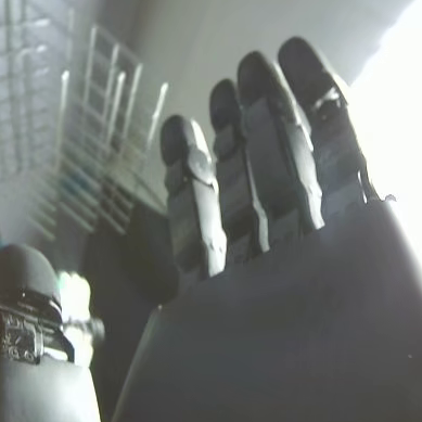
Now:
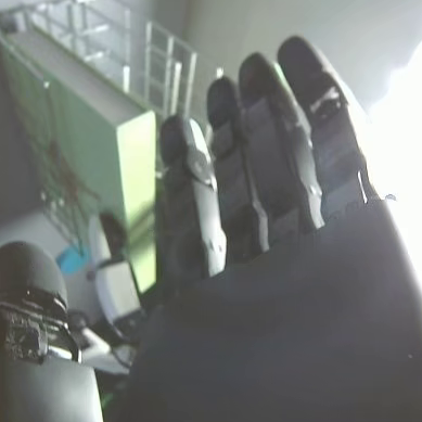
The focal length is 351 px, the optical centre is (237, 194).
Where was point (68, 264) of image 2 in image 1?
out of view
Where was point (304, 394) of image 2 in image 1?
on the gripper
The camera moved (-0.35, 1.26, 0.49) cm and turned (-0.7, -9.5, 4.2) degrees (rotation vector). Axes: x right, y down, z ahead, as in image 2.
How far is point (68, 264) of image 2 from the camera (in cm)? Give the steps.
In image 1: out of view, so can't triangulate
Depth ≈ 56.4 cm
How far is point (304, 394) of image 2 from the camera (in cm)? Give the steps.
In image 1: it moves with the camera, so can't triangulate
Depth ≈ 6.1 cm
